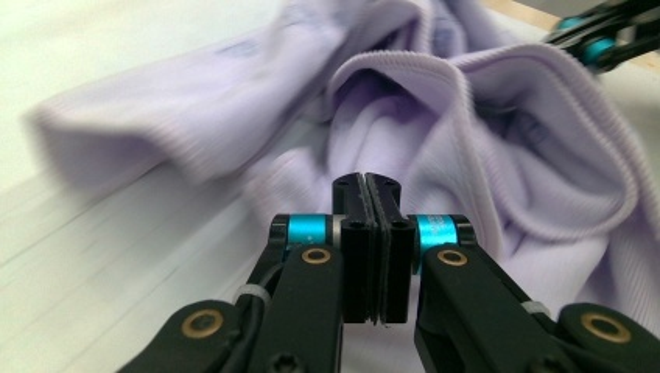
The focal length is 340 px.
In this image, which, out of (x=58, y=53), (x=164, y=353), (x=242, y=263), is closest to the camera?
(x=164, y=353)

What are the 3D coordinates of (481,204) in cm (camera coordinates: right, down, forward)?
(5.2, 0.6, 11.6)

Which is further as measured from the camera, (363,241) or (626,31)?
(626,31)

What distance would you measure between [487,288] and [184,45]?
0.268m

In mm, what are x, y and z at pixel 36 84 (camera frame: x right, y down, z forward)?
(-184, -64, 210)

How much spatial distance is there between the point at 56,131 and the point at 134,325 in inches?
3.07

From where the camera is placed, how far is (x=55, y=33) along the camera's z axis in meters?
0.246

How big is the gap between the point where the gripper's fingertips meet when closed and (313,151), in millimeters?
93

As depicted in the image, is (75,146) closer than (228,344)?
No

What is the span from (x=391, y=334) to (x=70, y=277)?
136 millimetres

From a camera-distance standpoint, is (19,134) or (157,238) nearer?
(157,238)

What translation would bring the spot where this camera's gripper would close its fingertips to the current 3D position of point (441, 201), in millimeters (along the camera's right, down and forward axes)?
(32, -2, 14)

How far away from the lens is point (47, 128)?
0.377ft

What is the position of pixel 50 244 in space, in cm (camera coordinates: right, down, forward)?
(-12.4, 2.6, 14.9)

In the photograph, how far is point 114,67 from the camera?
22.9 cm

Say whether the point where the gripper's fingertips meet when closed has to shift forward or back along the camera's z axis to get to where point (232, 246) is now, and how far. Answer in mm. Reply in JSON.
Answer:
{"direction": "forward", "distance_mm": 44}

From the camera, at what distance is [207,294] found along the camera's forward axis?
143 millimetres

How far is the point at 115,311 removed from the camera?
13.5 cm

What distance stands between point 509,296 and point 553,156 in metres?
0.121

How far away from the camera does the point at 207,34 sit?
10.48 inches

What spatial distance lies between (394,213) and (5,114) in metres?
0.235

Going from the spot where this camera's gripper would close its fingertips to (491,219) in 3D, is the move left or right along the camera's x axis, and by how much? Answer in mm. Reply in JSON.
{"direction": "right", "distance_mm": 45}

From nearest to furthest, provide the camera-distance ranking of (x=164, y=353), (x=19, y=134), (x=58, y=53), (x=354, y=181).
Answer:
(x=164, y=353)
(x=354, y=181)
(x=19, y=134)
(x=58, y=53)

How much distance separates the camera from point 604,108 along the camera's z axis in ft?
0.412

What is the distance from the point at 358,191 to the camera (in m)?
0.097

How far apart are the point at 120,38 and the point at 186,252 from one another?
0.640ft

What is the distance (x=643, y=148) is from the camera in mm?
238
